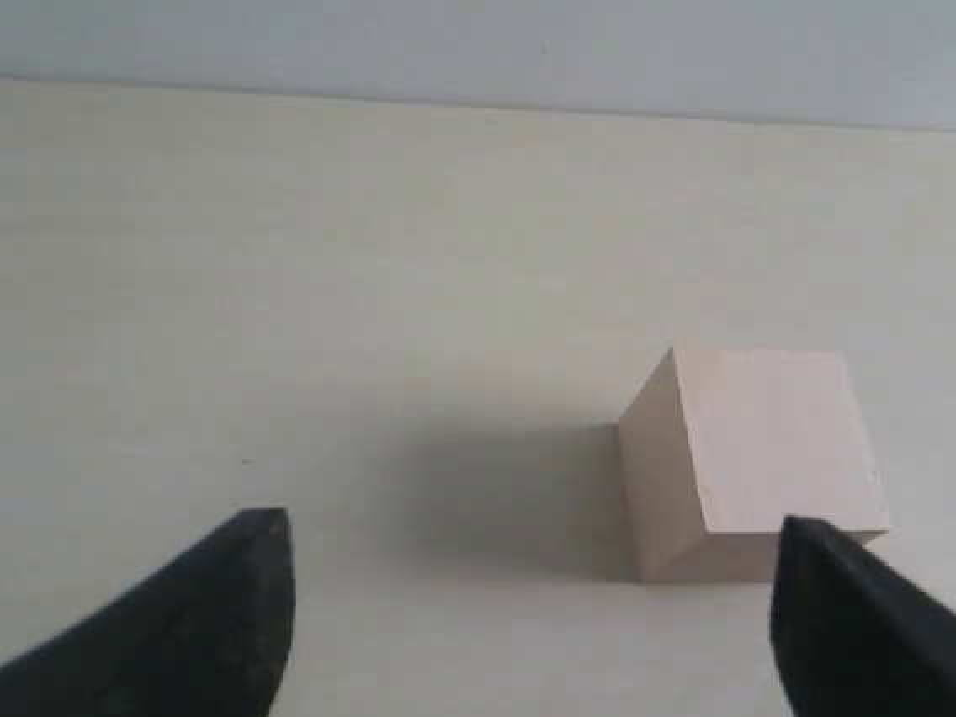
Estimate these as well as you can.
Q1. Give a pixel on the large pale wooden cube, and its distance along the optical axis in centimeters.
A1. (753,463), 32.3 centimeters

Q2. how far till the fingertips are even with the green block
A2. I don't see the green block anywhere in the frame.

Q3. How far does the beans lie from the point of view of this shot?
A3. I can't tell, because I don't see any beans.

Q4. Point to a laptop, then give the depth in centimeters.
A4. I'd need a view that shows the laptop, and this one doesn't.

